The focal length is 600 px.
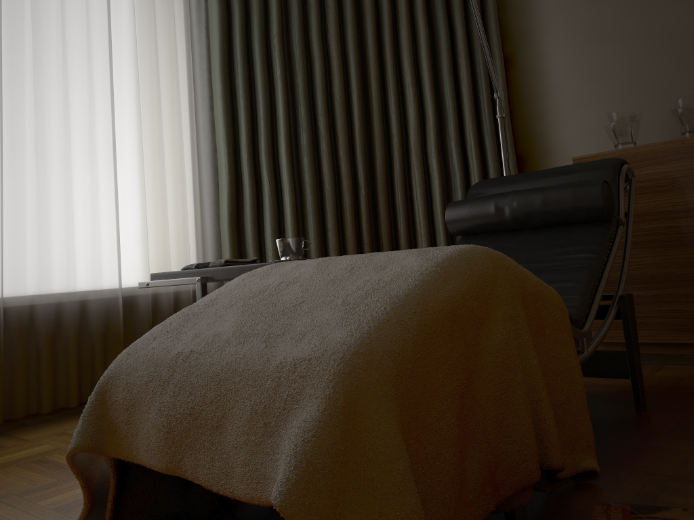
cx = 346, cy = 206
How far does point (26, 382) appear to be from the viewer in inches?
86.6

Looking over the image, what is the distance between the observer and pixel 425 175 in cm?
313

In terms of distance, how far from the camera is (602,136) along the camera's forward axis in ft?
9.88

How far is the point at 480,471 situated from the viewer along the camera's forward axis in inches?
39.1

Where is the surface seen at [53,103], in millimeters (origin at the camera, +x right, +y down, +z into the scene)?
(-1184, -413, 2417)

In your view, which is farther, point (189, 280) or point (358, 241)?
point (358, 241)

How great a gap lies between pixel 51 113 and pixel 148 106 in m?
0.46

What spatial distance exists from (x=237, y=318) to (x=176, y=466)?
0.26 m

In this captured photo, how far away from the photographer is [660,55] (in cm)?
286

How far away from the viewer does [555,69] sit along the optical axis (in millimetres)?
3174

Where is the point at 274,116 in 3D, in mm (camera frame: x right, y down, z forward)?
(-369, -457, 3036)

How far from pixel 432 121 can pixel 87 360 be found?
6.34 feet

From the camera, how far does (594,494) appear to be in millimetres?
1187

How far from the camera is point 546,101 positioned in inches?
126

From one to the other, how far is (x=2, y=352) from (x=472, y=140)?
88.8 inches

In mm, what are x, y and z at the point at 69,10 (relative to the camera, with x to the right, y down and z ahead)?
(-1169, -825, 2520)

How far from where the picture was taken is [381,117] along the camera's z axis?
121 inches

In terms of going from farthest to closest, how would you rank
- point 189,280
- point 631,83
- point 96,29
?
point 631,83 → point 96,29 → point 189,280

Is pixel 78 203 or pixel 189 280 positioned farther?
pixel 78 203

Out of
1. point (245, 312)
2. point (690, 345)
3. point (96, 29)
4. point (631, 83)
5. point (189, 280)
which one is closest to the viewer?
point (245, 312)

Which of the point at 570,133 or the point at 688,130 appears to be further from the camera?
the point at 570,133

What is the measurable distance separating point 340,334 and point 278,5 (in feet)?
8.12

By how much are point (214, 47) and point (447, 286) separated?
92.4 inches
